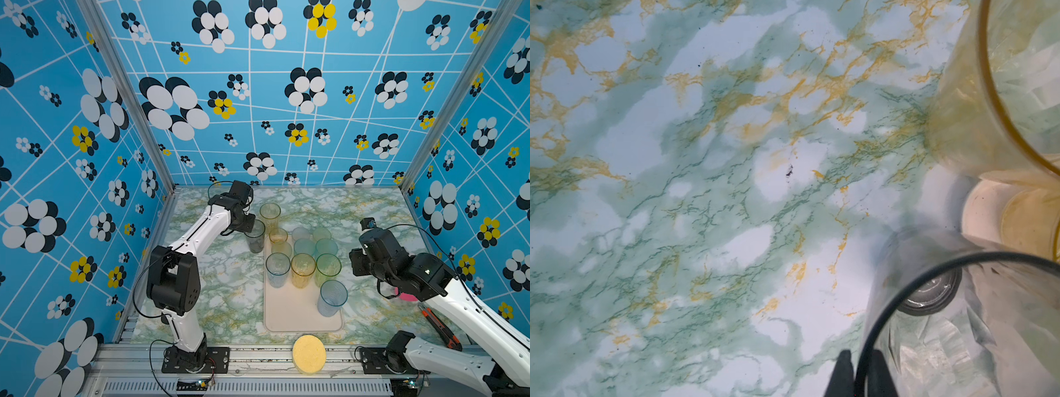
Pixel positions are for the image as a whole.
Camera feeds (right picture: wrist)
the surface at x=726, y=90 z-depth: 238 mm
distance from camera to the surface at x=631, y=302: 263 mm
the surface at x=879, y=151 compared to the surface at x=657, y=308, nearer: the surface at x=879, y=151
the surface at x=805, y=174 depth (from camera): 226 mm
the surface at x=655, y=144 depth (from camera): 254 mm
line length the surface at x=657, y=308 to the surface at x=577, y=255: 73 mm
